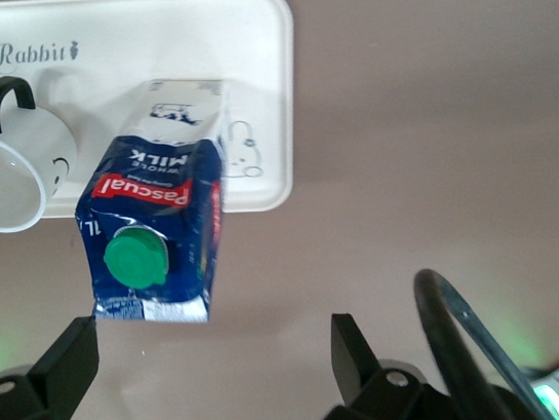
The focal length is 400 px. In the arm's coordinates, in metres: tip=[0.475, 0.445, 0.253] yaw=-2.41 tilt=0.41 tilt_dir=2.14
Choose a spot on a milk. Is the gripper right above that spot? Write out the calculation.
Milk: pixel (158, 226)
Going straight down, the gripper lands at: (243, 109)
Gap right in the picture ≈ -0.033 m
Gap up in the picture ≈ 0.011 m, ignoring height (the point only appears below the landing spot because of the viewpoint)
Picture right, in the arm's axes = (cos(yaw), sin(yaw)) = (cos(-2.41), sin(-2.41)) = (-0.744, -0.668)
Picture up, in the arm's axes = (-sin(yaw), cos(yaw)) = (0.668, -0.744)
Move = gap right × picture right + gap up × picture up = -0.033 × (-0.744, -0.668) + 0.011 × (0.668, -0.744) = (0.032, 0.014) m
Goal = tip + move = (0.475, 0.445) + (0.032, 0.014) = (0.507, 0.459) m
Length of the move = √(0.032² + 0.014²) = 0.035 m
Lined up (within 0.02 m)? 0.035 ≥ 0.02, so no
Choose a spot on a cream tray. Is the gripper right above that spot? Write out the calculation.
Cream tray: pixel (115, 26)
Going straight down, the gripper lands at: (243, 109)
Gap right in the picture ≈ -0.111 m
Gap up in the picture ≈ 0.077 m
Picture right, in the arm's axes = (cos(yaw), sin(yaw)) = (cos(-2.41), sin(-2.41)) = (-0.744, -0.668)
Picture up, in the arm's axes = (-sin(yaw), cos(yaw)) = (0.668, -0.744)
Move = gap right × picture right + gap up × picture up = -0.111 × (-0.744, -0.668) + 0.077 × (0.668, -0.744) = (0.134, 0.017) m
Goal = tip + move = (0.475, 0.445) + (0.134, 0.017) = (0.609, 0.462) m
Length of the move = √(0.134² + 0.017²) = 0.135 m
Lined up (within 0.02 m)? 0.135 ≥ 0.02, so no
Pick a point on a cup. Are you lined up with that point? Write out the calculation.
Cup: pixel (4, 174)
Going straight down, the gripper lands at: (243, 109)
Gap right in the picture ≈ -0.233 m
Gap up in the picture ≈ -0.056 m
Picture right, in the arm's axes = (cos(yaw), sin(yaw)) = (cos(-2.41), sin(-2.41)) = (-0.744, -0.668)
Picture up, in the arm's axes = (-sin(yaw), cos(yaw)) = (0.668, -0.744)
Move = gap right × picture right + gap up × picture up = -0.233 × (-0.744, -0.668) + (-0.056) × (0.668, -0.744) = (0.136, 0.197) m
Goal = tip + move = (0.475, 0.445) + (0.136, 0.197) = (0.611, 0.642) m
Length of the move = √(0.136² + 0.197²) = 0.239 m
Lined up (within 0.02 m)? 0.239 ≥ 0.02, so no
